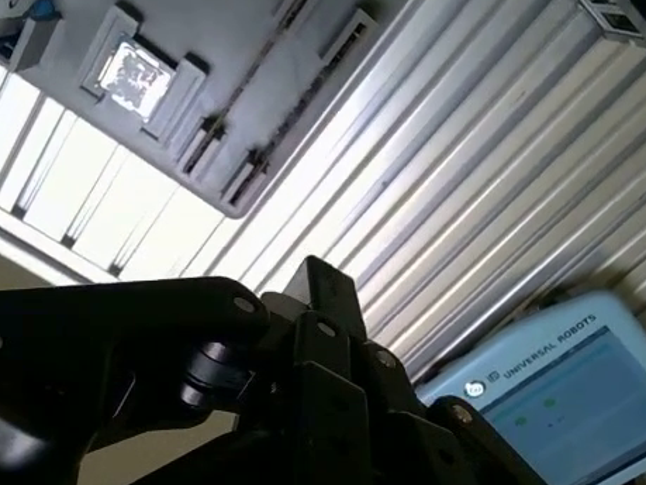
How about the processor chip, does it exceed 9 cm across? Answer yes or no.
no
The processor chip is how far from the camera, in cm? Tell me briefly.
Roughly 33.8 cm from the viewpoint.
